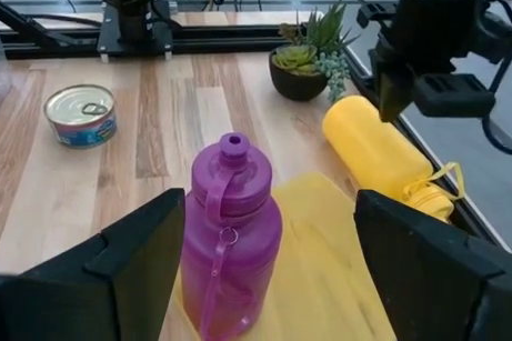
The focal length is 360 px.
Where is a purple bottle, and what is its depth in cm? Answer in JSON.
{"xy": [232, 220], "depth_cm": 20.5}
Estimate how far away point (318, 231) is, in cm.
39.6
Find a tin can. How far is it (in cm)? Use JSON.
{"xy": [79, 112], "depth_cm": 45.7}
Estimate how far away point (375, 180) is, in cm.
40.8
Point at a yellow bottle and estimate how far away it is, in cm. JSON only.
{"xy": [388, 164], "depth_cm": 40.0}
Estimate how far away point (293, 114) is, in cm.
54.8
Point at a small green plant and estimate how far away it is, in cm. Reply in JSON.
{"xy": [294, 57], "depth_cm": 53.0}
